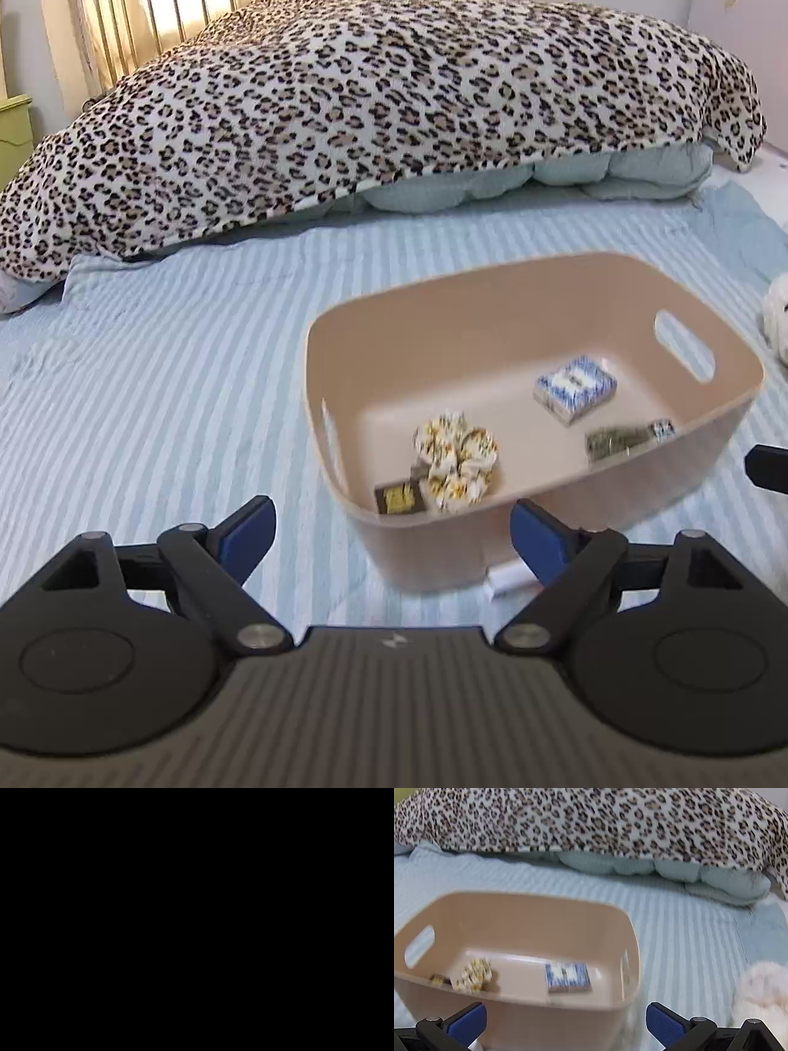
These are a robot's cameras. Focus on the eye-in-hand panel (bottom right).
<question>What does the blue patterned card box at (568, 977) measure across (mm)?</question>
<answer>64 mm wide.</answer>
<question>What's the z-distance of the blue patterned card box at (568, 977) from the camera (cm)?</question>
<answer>36 cm or so.</answer>
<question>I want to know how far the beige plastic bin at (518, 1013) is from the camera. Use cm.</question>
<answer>Looks like 21 cm.</answer>
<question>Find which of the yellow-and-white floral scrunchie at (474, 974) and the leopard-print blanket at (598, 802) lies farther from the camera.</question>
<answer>Farther: the leopard-print blanket</answer>
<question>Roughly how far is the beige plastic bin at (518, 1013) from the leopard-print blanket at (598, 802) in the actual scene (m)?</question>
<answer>Looks like 0.59 m.</answer>
